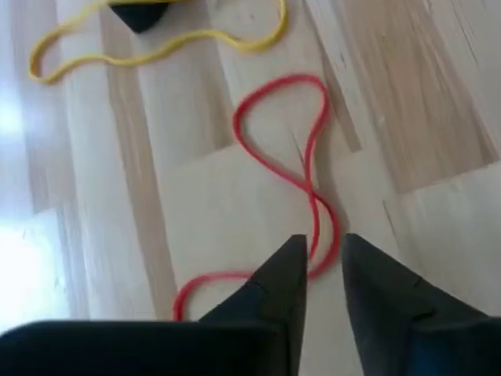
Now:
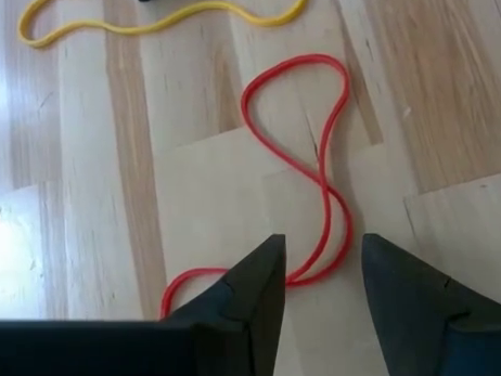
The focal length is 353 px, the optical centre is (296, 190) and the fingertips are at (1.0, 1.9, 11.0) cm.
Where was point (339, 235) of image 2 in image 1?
[327, 237]
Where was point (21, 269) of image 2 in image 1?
[47, 286]
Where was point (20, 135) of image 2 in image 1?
[36, 162]
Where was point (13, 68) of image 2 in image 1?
[26, 103]
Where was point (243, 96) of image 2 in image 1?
[234, 116]
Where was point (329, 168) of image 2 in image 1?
[314, 176]
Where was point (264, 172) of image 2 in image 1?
[256, 184]
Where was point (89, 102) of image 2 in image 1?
[96, 130]
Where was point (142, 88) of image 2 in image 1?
[142, 113]
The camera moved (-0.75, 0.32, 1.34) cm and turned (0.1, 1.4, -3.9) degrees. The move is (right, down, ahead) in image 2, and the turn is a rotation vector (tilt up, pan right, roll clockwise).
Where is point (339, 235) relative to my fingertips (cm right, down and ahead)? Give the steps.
In image 1: (327, 237)
Lens distortion: small
Corrected for the turn = (327, 237) rotated by (-0.1, -1.4, 3.9) degrees = (315, 239)
Shift in x = 315 - 339 = -24 px
Pixels from centre = 315 - 296 = 19 px
Depth = (focal length × move right - pixels from centre × move ahead) / shift = (353 × (-0.75) - 19 × 1.34) / (-24) = (-264.75 - 25.46) / (-24) = -290.21 / (-24) = 12.1 cm
Right of the camera = (x - centre x) × depth / focal length = (339 - 296) × 12.1 / 353 = 1.5 cm
Down from the camera = (y - centre y) × depth / focal length = (235 - 190) × 12.1 / 353 = 1.5 cm
Offset = (right, down, depth) - fingertips = (1.5, 1.5, 12.1) - (1.0, 1.9, 11.0) = (0.5, -0.4, 1.1) cm
Between the fingers? maybe
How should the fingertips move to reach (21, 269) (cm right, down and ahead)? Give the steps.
In image 1: (47, 286)
Lens distortion: small
Corrected for the turn = (47, 286) rotated by (-0.1, -1.4, 3.9) degrees = (28, 271)
Shift in x = 28 - 21 = 7 px, too small to triangulate
Depth ≈ 14.7 cm
Right of the camera = (x - centre x) × depth / focal length = (21 - 296) × 14.7 / 353 = -11.5 cm
Down from the camera = (y - centre y) × depth / focal length = (269 - 190) × 14.7 / 353 = 3.3 cm
Offset = (right, down, depth) - fingertips = (-11.5, 3.3, 14.7) - (1.0, 1.9, 11.0) = (-12.5, 1.4, 3.7) cm
Between the fingers? no
